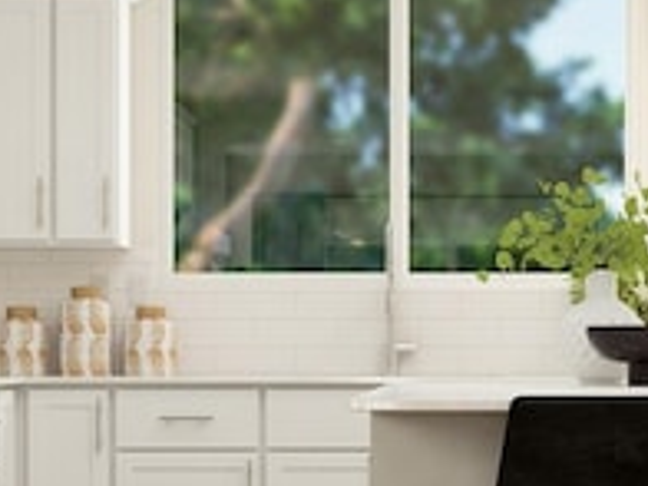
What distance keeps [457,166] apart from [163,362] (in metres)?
1.43

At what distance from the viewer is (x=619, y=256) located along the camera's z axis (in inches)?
145

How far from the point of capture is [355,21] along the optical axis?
700cm

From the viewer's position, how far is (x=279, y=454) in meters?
6.22

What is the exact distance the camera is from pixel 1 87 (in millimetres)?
6738

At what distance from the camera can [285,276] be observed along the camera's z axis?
6926 mm

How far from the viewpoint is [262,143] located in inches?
276

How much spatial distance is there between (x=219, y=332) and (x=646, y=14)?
7.07 feet

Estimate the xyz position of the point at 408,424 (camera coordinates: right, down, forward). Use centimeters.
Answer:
(17, 37, 345)

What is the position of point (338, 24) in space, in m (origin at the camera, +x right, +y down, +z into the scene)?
(0.07, -0.89, 7.00)

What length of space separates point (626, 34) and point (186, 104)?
1815 mm

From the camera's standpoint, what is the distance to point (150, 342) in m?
6.73

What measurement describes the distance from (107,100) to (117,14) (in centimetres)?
34

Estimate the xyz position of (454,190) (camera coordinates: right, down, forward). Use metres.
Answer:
(0.54, -0.22, 6.93)

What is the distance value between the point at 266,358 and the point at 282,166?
789 mm

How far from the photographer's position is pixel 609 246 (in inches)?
146

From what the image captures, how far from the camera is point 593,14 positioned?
22.6 ft

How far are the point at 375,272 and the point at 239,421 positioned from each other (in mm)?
1013
